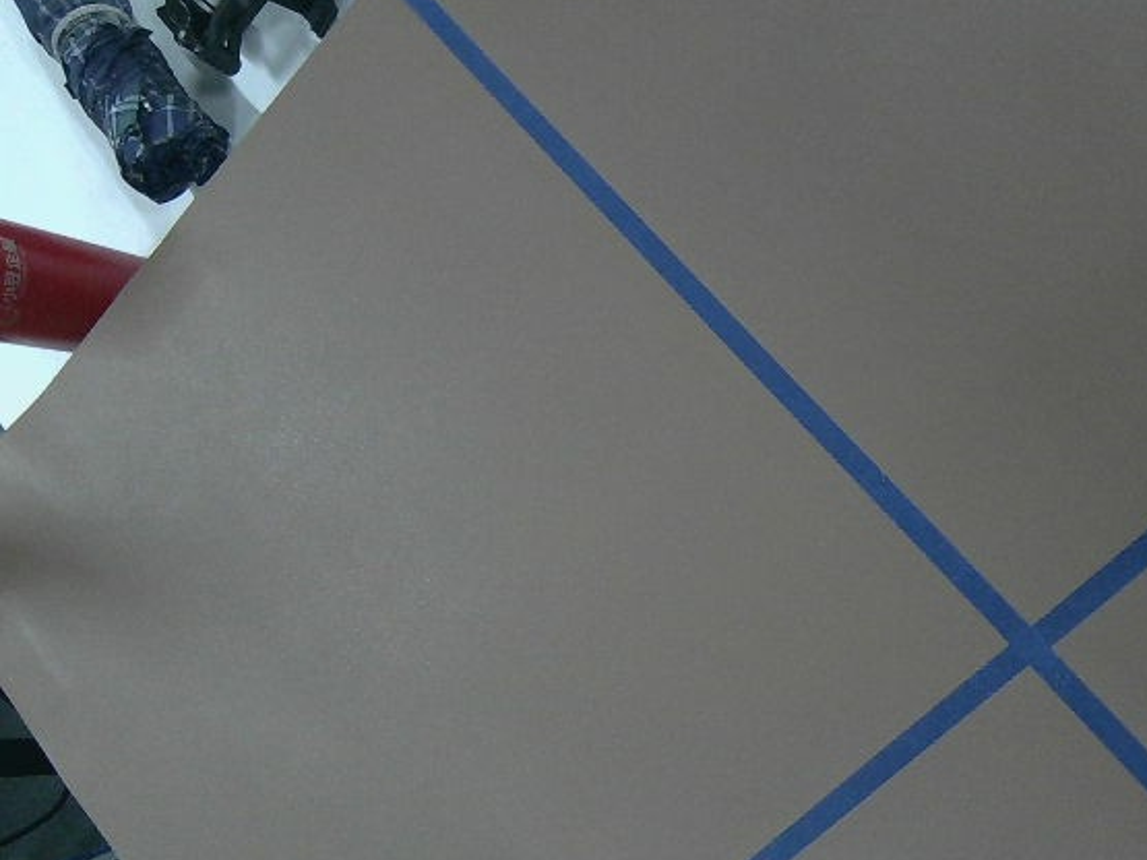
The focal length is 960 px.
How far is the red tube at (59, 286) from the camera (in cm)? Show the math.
Real size ≈ 5.9 cm
Endpoints: (43, 345), (72, 239)
Size in the image = √((72 − 43)² + (345 − 239)²) = 110 px
Distance from the camera = focal length × real size / size in the image = 960 × 5.9 / 110 = 51.5 cm
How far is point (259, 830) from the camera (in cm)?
45.4
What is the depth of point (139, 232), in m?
0.59
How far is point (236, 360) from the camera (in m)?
0.46
